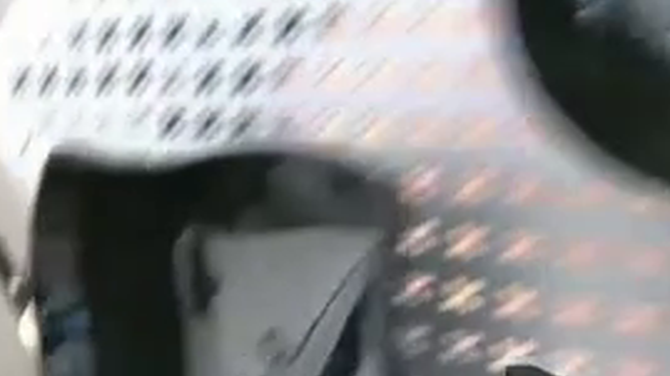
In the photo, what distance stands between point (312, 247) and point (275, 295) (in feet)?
0.048

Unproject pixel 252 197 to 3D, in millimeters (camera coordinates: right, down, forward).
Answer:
(-19, 3, 187)

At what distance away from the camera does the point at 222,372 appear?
0.624ft

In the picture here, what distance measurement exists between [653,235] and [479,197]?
3.5cm

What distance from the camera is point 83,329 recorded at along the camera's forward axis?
7.99 inches

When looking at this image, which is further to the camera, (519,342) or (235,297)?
(235,297)

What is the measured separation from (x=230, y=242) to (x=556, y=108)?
0.271 ft

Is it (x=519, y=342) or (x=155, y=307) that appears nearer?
(x=519, y=342)

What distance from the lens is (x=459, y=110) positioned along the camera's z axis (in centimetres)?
17.4

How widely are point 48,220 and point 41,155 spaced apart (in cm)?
3.3

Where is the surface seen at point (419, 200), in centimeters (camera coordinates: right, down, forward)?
(1.8, 0.3, 17.8)

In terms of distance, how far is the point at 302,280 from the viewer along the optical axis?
18.1 centimetres

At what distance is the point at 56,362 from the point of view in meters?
0.206

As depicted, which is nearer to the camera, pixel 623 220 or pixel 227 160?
pixel 623 220

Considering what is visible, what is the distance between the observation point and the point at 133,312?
19.9 cm

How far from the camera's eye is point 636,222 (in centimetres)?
15.7

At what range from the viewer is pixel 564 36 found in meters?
0.144

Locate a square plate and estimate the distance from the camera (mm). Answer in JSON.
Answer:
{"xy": [237, 297], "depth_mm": 189}
